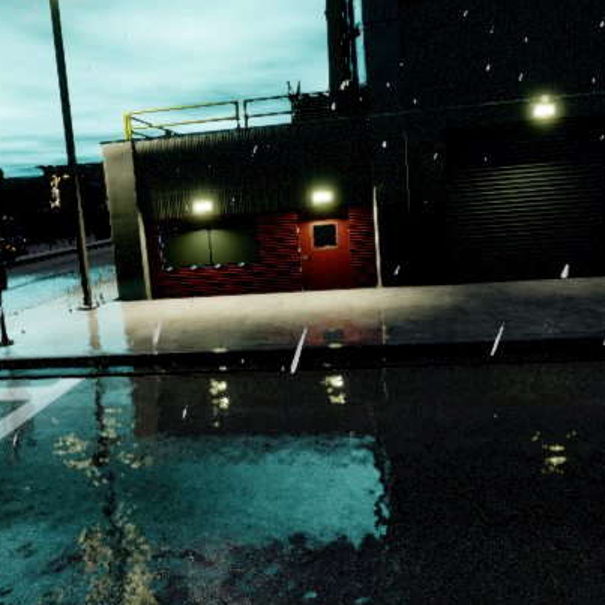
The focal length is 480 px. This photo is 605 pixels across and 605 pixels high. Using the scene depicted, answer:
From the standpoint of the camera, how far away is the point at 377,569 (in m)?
4.31

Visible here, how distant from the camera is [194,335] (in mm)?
10532

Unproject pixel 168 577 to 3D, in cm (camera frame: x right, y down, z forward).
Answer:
(-113, 226, 433)

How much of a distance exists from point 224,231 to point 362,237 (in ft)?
13.7

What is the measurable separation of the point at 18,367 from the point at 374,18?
1224 cm

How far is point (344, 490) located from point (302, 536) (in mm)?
798

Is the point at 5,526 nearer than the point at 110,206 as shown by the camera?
Yes

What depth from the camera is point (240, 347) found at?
9.39m

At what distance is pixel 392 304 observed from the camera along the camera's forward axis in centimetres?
1211

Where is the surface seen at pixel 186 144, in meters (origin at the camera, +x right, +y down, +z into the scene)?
(-3.48, -4.77, 13.76)

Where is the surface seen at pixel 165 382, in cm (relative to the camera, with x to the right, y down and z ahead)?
(-244, 136, 869)

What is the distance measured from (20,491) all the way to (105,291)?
1206cm

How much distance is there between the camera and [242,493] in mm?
5410

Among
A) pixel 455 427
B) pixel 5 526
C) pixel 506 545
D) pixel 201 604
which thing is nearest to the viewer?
pixel 201 604

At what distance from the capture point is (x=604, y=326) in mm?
9274

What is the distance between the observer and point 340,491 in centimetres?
535

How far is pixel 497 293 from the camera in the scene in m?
12.4

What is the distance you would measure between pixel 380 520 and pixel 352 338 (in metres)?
4.88

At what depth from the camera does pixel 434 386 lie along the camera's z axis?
7.80 m

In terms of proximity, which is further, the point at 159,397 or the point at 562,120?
the point at 562,120

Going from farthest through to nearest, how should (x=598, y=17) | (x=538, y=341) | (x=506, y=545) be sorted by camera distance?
(x=598, y=17) → (x=538, y=341) → (x=506, y=545)

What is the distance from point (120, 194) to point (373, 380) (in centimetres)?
998
